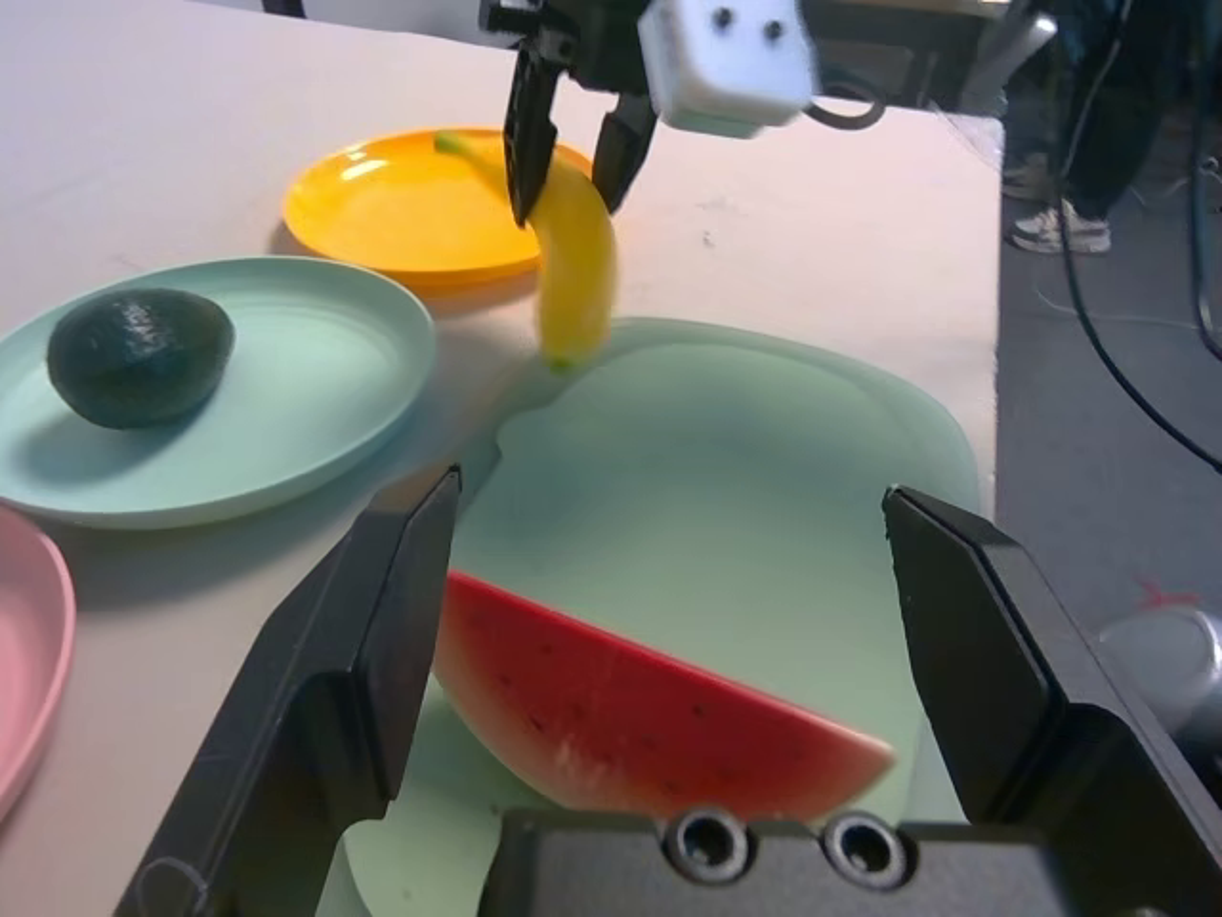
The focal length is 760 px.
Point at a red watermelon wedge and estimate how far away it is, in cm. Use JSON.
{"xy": [608, 725], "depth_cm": 18.7}
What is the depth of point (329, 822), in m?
0.08
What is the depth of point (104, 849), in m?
0.22
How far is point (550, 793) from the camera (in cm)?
20.4
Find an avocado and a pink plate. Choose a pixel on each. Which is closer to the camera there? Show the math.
Avocado: pixel (138, 358), depth: about 30.2 cm
Pink plate: pixel (35, 583), depth: about 26.6 cm
Compare the depths: 26.6 < 30.2
Closer to the camera: pink plate
